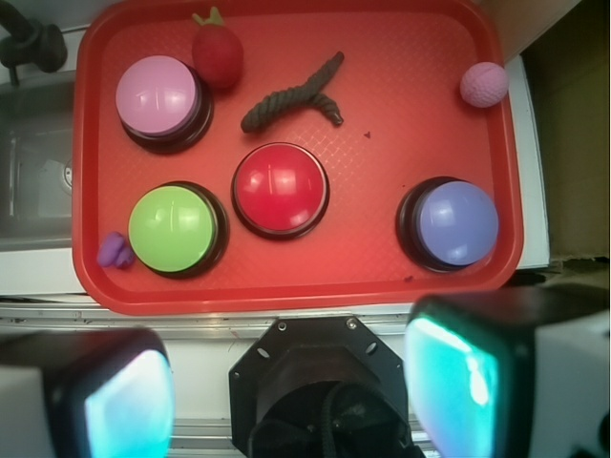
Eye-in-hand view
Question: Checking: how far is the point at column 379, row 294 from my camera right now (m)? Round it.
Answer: It's about 0.28 meters away.

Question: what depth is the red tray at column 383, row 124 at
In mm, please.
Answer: 299 millimeters or so.

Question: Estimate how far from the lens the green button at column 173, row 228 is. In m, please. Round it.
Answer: Its depth is about 0.25 meters.

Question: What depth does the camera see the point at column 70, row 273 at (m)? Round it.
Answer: Maybe 0.29 meters.

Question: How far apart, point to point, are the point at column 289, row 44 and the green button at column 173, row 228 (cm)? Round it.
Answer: approx 21 centimeters

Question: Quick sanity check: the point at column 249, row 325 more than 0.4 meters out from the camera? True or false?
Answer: False.

